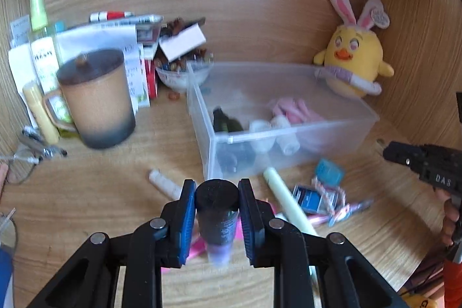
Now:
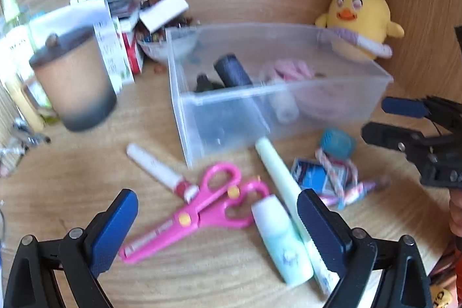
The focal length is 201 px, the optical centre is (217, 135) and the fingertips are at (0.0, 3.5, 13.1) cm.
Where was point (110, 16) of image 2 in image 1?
[136, 43]
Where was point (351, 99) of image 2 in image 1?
[342, 137]
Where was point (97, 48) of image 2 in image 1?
[124, 73]
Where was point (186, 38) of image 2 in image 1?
[201, 70]
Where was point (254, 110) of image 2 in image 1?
[265, 145]
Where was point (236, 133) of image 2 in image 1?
[250, 163]
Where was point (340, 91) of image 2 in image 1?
[334, 130]
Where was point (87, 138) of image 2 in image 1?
[108, 156]
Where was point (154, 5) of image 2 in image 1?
[175, 36]
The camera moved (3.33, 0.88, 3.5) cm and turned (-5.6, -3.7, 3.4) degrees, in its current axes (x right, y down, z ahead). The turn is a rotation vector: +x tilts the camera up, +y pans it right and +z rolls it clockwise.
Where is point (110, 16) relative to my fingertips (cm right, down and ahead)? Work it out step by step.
In image 1: (136, 43)
Lens distortion: too large to triangulate
Depth by eye: about 19.9 cm
Right of the camera: about -13.8 cm
Down from the camera: about -15.2 cm
Offset = (right, down, depth) - fingertips = (-13.8, -15.2, 19.9) - (0.0, 3.5, 13.1) = (-13.8, -18.7, 6.8) cm
Between the fingers? no
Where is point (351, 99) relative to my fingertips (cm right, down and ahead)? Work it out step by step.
In image 1: (342, 137)
Lens distortion: too large to triangulate
Depth by eye: about 18.2 cm
Right of the camera: about 14.6 cm
Down from the camera: about -3.8 cm
Offset = (right, down, depth) - fingertips = (14.6, -3.8, 18.2) - (0.0, 3.5, 13.1) = (14.6, -7.3, 5.1) cm
Between the fingers? no
